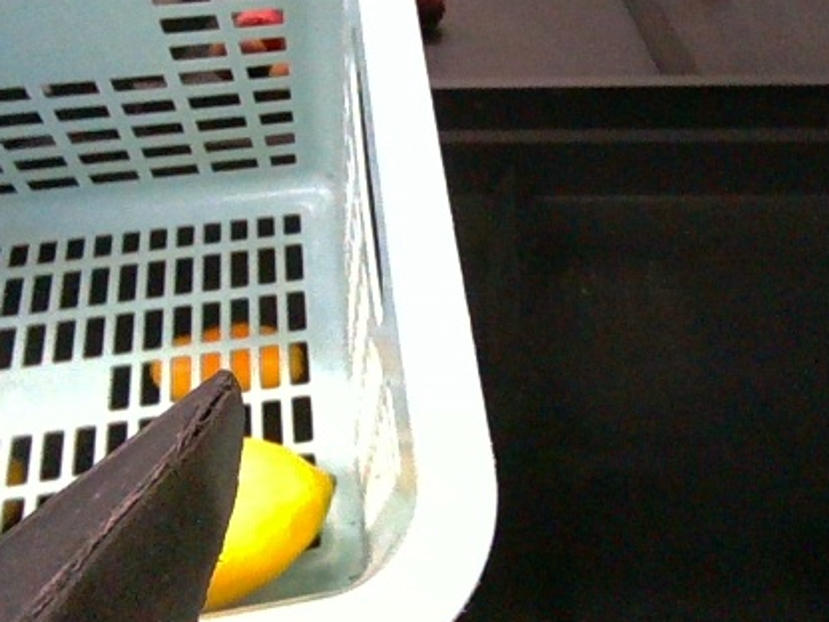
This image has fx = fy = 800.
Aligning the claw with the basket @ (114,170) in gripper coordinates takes 20.1 centimeters to the left and 10.1 centimeters down.
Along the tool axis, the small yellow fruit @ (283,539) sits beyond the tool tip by 11.7 centimeters.
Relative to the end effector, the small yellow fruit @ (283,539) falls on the left.
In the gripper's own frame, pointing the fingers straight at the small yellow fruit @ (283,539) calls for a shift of 8.8 centimeters to the left and 17.2 centimeters down.
